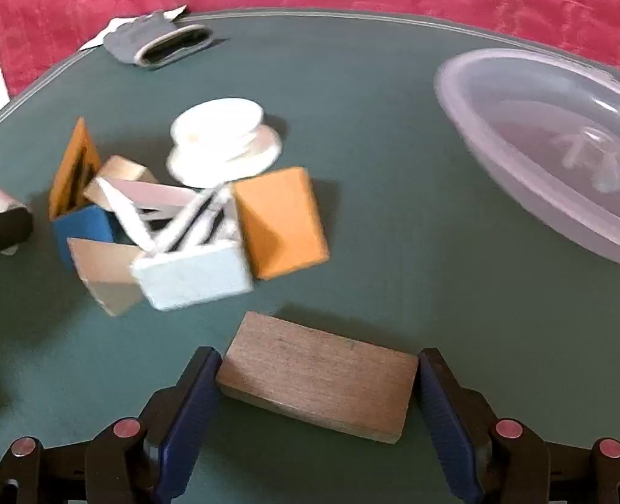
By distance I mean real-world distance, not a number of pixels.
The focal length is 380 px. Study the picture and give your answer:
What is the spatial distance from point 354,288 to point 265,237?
1.62 inches

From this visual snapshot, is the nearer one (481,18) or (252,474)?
(252,474)

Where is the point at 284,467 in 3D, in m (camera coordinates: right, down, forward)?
(-0.008, 0.069, 0.106)

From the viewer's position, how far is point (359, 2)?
16.33 inches

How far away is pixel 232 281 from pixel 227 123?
0.10 metres

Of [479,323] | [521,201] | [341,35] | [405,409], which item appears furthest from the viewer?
[341,35]

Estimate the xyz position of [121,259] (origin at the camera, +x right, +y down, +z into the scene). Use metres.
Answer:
(-0.081, 0.003, 0.146)

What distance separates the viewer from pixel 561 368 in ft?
0.39

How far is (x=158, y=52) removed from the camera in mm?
314

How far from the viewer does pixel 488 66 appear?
0.23 meters

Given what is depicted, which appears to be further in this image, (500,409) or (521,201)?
(521,201)

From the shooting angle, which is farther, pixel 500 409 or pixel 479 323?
pixel 479 323

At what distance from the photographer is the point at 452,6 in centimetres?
38.7

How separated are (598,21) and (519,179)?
1.465 feet

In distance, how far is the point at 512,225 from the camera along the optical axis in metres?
0.17

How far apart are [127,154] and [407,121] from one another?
185 mm

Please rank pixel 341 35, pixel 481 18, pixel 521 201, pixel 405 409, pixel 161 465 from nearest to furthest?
pixel 161 465
pixel 405 409
pixel 521 201
pixel 341 35
pixel 481 18

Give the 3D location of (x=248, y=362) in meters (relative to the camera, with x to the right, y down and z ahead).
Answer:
(-0.019, 0.034, 0.112)

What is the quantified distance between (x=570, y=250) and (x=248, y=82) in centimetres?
25.3

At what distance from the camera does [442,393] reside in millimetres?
88

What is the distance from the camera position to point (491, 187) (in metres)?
0.19

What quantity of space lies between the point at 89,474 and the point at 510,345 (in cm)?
14.1

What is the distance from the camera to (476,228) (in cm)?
16.7
